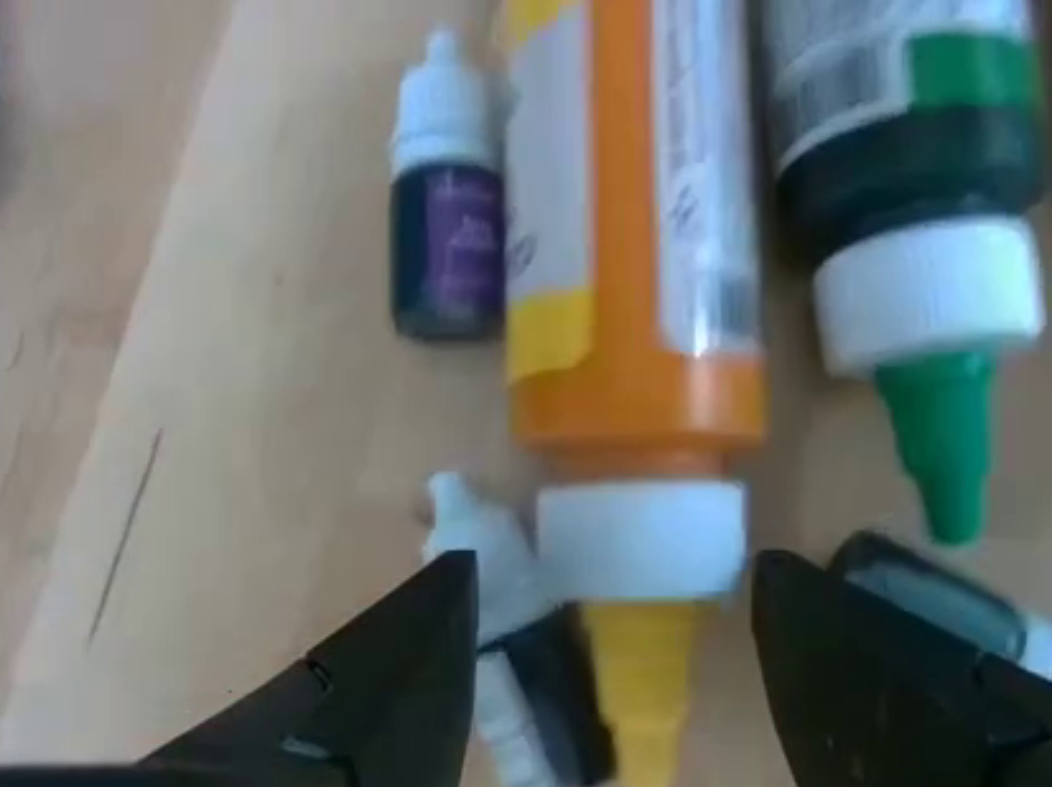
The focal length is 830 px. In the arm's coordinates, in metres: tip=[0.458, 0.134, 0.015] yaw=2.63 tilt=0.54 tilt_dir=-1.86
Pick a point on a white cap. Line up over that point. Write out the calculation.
White cap: at (928, 291)
Where the gripper would land: (635, 600)
Offset right in the image ≈ 0.038 m
Offset up in the image ≈ 0.039 m
Image right, in the arm's axes = (cos(yaw), sin(yaw)) = (cos(2.63), sin(2.63)) = (-0.872, 0.490)
Image up, in the arm's axes = (-sin(yaw), cos(yaw)) = (-0.490, -0.872)
Move = offset right * image right + offset up * image up = 0.038 * (-0.872, 0.490) + 0.039 * (-0.490, -0.872) = (-0.052, -0.015) m
Goal = tip + move = (0.458, 0.134) + (-0.052, -0.015) = (0.406, 0.119) m
Length of the move = sqrt((-0.052)^2 + (-0.015)^2) = 0.054 m
Already lined up (within 0.02 m)? 0.054 >= 0.02, so no
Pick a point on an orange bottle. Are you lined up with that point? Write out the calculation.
Orange bottle: at (635, 271)
Where the gripper would land: (635, 600)
Offset right in the image ≈ 0.001 m
Offset up in the image ≈ 0.041 m
Image right, in the arm's axes = (cos(yaw), sin(yaw)) = (cos(2.63), sin(2.63)) = (-0.872, 0.490)
Image up, in the arm's axes = (-sin(yaw), cos(yaw)) = (-0.490, -0.872)
Move = offset right * image right + offset up * image up = 0.001 * (-0.872, 0.490) + 0.041 * (-0.490, -0.872) = (-0.021, -0.035) m
Goal = tip + move = (0.458, 0.134) + (-0.021, -0.035) = (0.437, 0.099) m
Length of the move = sqrt((-0.021)^2 + (-0.035)^2) = 0.041 m
Lined up (within 0.02 m)? 0.041 >= 0.02, so no
